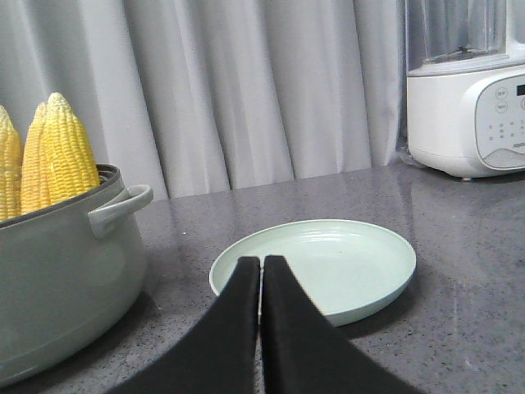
Input: Tell me whether the pale plate is left or right of the end effector.
Output: Right.
Input: For the pot, what's the left/right correction for the gripper?
Output: Left 5.8 inches.
Input: How much reach is still needed along the approach axis to get level with the pale plate?
Output: 10.0 inches.
Input: Robot, how far forward along the gripper's pointing direction is the pot from your fingertips?
Output: 7.2 inches.
